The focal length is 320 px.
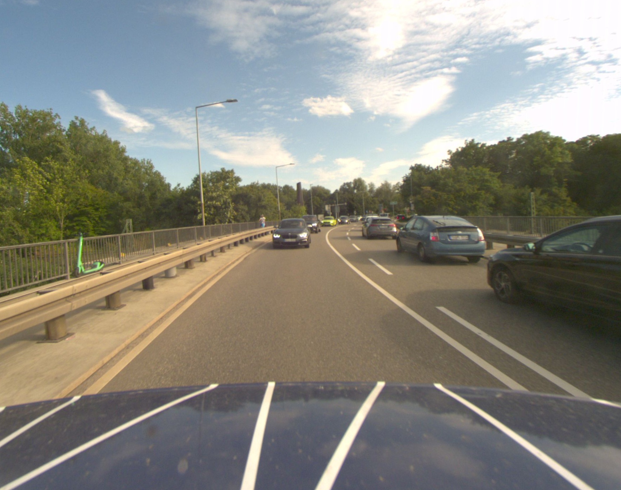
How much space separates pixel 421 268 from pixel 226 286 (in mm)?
6066

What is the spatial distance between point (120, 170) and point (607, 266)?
248 ft

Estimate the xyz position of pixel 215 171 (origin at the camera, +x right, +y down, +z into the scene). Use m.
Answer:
(-14.82, -11.27, 47.57)

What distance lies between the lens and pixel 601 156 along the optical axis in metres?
66.6

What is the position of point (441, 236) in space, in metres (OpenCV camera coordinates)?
(3.67, -0.27, 9.88)

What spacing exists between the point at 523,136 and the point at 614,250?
7928 cm

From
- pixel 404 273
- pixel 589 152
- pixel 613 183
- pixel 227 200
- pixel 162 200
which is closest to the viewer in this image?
pixel 404 273

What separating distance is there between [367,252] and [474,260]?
507 cm

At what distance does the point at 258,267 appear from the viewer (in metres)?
10.6

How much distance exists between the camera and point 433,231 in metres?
10.2

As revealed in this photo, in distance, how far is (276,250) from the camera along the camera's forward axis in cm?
1549

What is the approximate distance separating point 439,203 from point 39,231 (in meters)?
56.6

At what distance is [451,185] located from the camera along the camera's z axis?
59278 millimetres

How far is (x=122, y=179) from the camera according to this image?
58.6 m

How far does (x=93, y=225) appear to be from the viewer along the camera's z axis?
147ft

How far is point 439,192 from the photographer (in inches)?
2140

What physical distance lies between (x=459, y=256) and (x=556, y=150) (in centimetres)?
6763

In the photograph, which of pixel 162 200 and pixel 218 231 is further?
pixel 162 200

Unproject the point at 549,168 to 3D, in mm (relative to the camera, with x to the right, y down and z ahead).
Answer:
(41934, -13888, 62679)

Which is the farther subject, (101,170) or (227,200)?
(101,170)

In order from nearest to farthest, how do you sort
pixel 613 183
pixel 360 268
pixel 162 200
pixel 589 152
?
pixel 360 268, pixel 162 200, pixel 613 183, pixel 589 152

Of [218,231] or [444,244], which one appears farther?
[218,231]

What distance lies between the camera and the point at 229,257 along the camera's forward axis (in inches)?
487
